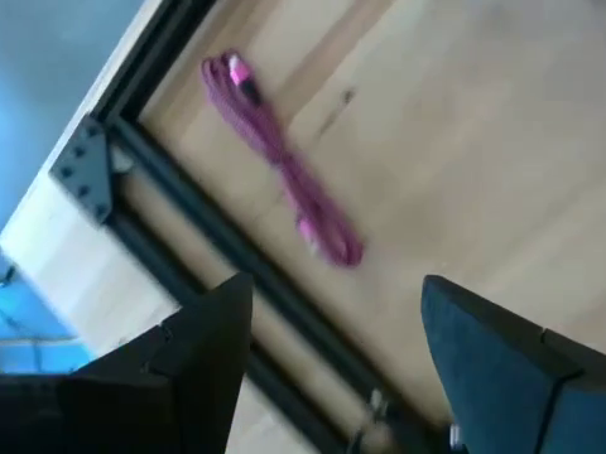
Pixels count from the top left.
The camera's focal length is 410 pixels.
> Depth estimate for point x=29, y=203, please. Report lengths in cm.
35.6 cm
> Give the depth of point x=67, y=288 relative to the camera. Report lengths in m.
0.361 m
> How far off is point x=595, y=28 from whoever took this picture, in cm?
22.6 cm
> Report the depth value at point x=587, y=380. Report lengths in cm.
5.7 cm
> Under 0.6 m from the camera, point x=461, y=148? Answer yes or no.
yes
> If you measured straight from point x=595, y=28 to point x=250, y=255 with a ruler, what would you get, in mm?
248 mm
